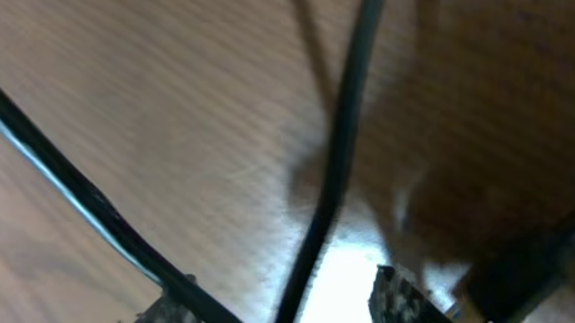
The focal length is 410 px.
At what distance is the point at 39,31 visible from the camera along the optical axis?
5.97 inches

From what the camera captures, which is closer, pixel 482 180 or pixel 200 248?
pixel 482 180

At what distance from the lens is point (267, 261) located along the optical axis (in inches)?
5.01

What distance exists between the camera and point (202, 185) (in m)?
0.132

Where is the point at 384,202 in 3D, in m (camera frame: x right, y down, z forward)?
(0.025, 0.011, 0.105)

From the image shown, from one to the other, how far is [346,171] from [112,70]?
0.291 ft

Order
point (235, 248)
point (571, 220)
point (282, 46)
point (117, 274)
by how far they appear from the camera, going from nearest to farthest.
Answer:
point (571, 220) < point (282, 46) < point (235, 248) < point (117, 274)

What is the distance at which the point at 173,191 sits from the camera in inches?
5.45

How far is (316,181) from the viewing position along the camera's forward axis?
0.113 metres

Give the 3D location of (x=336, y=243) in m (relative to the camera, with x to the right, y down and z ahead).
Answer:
(0.014, 0.023, 0.115)

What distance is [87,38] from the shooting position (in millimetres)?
141

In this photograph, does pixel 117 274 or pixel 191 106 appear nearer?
pixel 191 106

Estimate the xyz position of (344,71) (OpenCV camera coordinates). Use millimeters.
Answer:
(14, -23, 102)

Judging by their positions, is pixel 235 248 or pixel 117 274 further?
pixel 117 274

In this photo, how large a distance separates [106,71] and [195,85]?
0.039 m

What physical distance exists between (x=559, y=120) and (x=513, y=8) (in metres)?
0.025

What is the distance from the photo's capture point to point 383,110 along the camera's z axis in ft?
0.329

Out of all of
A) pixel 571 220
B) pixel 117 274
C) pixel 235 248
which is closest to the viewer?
pixel 571 220

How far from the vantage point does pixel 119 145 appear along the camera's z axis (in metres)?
0.146

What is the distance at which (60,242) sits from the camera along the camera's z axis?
178 mm

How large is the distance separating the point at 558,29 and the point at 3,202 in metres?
0.227

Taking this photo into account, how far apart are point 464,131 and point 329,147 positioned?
33 mm
